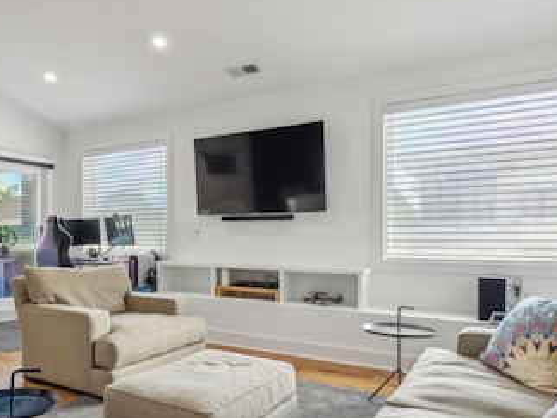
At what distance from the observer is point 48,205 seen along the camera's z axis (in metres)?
5.80

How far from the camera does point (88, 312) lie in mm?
2759

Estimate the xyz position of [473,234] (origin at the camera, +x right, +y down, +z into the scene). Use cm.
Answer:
(142, 21, 398)

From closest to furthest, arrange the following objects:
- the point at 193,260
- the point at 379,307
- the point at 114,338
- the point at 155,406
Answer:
the point at 155,406, the point at 114,338, the point at 379,307, the point at 193,260

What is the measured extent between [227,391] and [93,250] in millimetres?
3858

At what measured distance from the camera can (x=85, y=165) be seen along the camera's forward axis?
5851 millimetres

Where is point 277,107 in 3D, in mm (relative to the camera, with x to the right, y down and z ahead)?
(-47, -931, 4696)

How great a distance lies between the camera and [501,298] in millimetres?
3676

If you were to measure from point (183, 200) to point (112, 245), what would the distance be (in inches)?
36.6

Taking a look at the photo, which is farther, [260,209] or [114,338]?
[260,209]

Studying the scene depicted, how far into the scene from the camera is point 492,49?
3962 millimetres

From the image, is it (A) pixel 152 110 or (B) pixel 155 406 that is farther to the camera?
(A) pixel 152 110

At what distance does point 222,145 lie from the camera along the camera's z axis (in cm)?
477

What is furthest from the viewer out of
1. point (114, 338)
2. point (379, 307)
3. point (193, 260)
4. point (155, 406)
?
point (193, 260)

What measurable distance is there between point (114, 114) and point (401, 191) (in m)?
3.25

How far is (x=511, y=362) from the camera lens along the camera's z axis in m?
2.17

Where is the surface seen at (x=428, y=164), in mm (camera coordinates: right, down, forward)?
(1133, -333, 4136)

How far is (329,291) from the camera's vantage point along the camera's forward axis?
444cm

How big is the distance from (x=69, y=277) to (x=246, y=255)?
195cm

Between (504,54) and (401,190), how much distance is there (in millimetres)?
1170

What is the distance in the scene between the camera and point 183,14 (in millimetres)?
3729

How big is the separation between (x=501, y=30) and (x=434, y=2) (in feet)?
1.91
